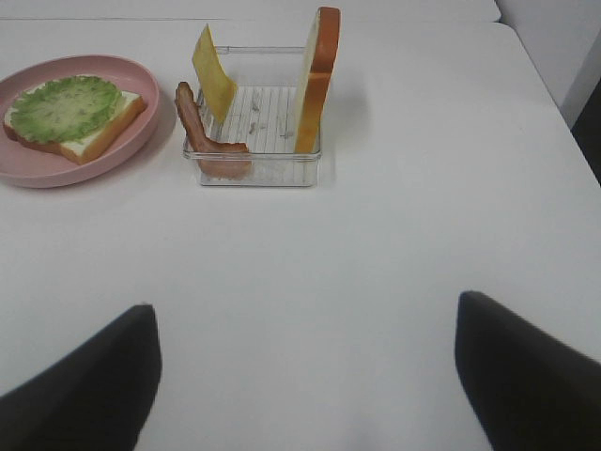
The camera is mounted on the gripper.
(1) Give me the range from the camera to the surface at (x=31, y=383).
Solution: About 82 mm from the camera.
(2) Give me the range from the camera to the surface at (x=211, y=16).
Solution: About 699 mm from the camera.
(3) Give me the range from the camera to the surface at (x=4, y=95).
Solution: About 547 mm from the camera.
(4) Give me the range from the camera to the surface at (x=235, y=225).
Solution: About 447 mm from the camera.
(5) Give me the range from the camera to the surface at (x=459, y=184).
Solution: About 478 mm from the camera.
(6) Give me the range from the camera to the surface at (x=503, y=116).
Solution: About 548 mm from the camera.
